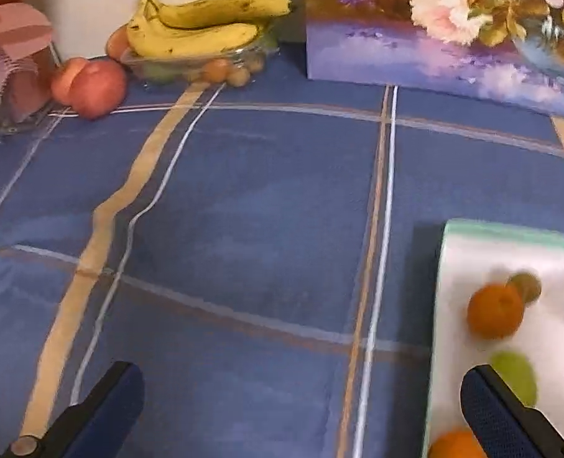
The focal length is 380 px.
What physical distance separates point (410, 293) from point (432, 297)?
0.63 inches

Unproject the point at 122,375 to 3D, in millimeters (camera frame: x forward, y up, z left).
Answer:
(91, -38, 43)

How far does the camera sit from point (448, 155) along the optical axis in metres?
0.323

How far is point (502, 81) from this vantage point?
0.354 m

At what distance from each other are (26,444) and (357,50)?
16.85 inches

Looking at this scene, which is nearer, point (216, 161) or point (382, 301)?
point (382, 301)

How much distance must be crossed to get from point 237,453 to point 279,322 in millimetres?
92

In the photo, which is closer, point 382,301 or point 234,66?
point 382,301

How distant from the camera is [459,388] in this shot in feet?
0.681

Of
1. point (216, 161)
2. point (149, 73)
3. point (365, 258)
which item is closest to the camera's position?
point (365, 258)

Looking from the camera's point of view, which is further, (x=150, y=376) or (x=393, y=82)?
(x=393, y=82)

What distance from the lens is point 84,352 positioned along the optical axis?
0.827ft

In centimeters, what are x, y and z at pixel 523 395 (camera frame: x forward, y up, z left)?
(16.6, -9.1, -13.4)

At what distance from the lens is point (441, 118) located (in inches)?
14.08

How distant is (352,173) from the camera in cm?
32.2

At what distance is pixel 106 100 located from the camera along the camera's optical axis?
1.369ft

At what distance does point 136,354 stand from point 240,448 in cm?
10.0

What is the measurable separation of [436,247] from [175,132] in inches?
11.15

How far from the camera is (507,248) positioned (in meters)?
0.252

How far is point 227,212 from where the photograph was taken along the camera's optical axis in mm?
313

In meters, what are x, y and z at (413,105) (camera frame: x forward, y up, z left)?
(0.373, 0.132, -0.137)

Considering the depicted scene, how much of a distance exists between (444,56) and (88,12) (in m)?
0.518

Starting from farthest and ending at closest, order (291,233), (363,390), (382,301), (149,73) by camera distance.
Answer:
1. (149,73)
2. (291,233)
3. (382,301)
4. (363,390)
